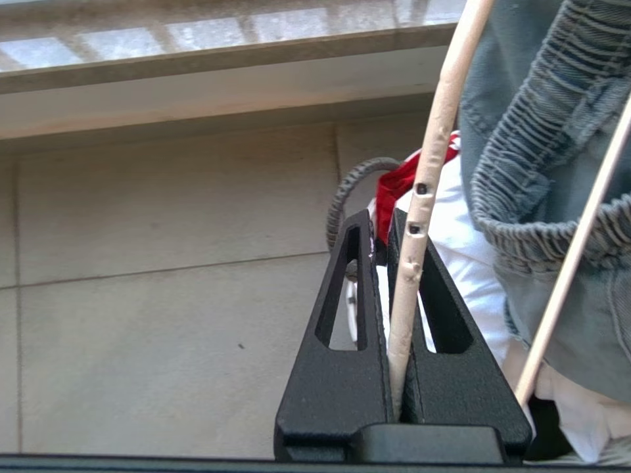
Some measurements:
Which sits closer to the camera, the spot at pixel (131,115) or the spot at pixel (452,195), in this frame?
the spot at pixel (452,195)
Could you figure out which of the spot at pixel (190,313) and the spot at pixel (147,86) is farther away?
the spot at pixel (190,313)
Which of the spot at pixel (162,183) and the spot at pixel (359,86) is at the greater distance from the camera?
the spot at pixel (162,183)
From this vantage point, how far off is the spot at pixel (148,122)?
about 29.9 inches
